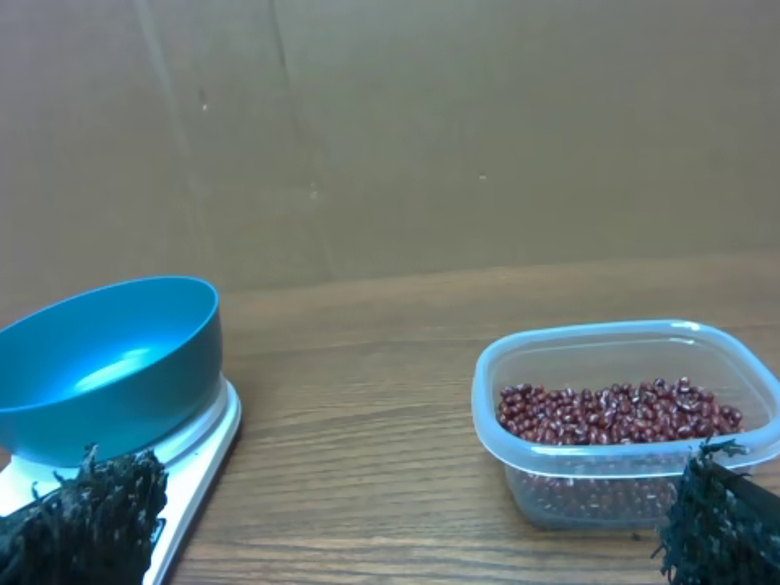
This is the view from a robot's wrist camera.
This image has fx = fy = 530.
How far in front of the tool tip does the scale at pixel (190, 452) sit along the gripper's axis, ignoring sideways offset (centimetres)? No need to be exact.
Roughly 20 cm.
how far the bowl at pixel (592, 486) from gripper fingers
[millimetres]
I'd put it at 200 mm.
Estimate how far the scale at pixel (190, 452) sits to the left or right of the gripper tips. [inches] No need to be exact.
Looks like 6 in left.
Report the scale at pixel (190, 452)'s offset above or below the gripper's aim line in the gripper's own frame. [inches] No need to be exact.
Move 7 in down.
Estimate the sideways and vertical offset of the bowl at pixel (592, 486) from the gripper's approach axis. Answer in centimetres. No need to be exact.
You'd move 8 cm right and 13 cm down.
